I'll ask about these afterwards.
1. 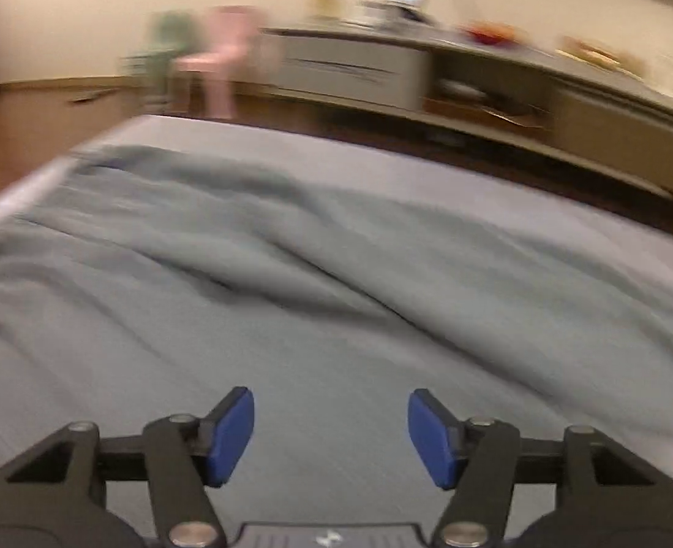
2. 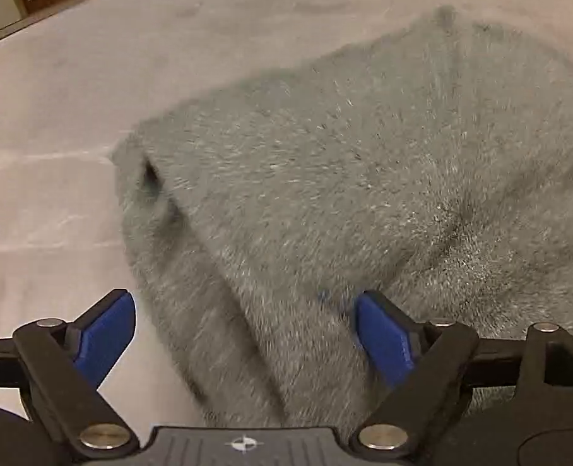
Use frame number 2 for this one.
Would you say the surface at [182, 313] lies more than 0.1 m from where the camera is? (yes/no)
yes
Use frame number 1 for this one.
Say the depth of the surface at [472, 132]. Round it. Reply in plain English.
Depth: 1.5 m.
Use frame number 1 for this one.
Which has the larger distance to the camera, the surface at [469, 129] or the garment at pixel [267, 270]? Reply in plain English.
The surface at [469, 129], I'd say.
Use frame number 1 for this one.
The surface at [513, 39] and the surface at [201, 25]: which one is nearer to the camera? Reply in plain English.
That would be the surface at [513, 39].
